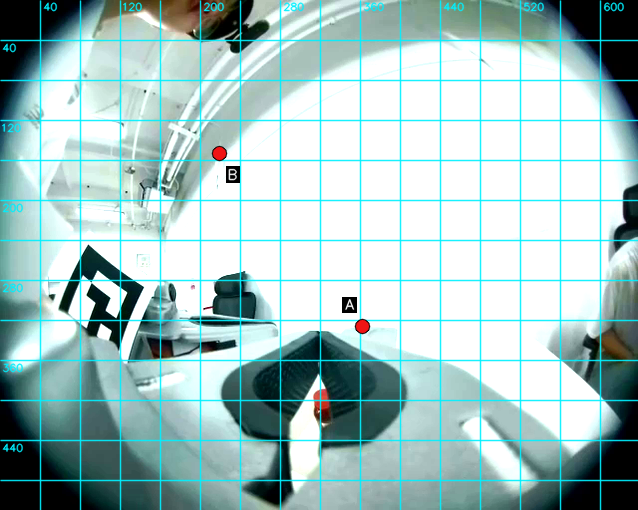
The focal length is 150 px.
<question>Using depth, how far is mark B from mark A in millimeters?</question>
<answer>2200</answer>
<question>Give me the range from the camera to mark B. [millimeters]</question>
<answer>1385</answer>
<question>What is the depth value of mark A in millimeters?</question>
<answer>608</answer>
